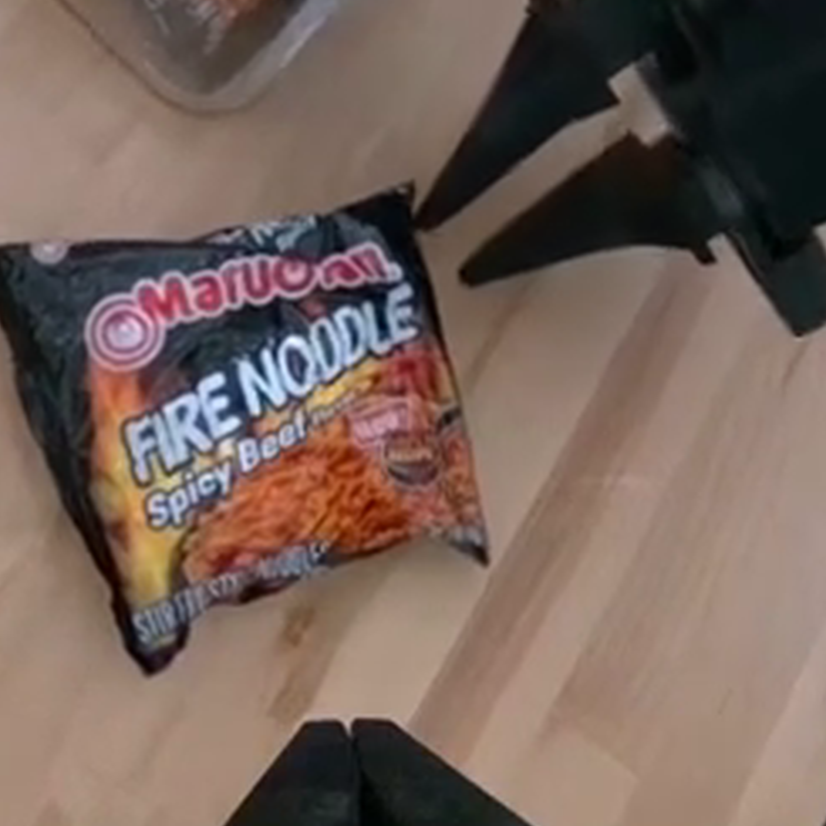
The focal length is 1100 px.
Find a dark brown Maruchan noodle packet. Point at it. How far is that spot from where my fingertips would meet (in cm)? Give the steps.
Where the fingertips would meet: pixel (362, 766), depth ~ 11.0 cm
Dark brown Maruchan noodle packet: pixel (234, 375), depth ~ 32.5 cm
Forward = object depth - fingertip depth = 32.5 - 11.0 = 21.5 cm
Right of the fingertips ~ -1.8 cm
Down from the fingertips ~ -7.8 cm
Straight-line distance = sqrt(forward**2 + right**2 + down**2) = sqrt(21.5**2 + (-1.8)**2 + (-7.8)**2) = 22.9 cm
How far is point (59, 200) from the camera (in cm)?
33.7
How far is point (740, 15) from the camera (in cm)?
27.5
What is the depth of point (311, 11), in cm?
36.3
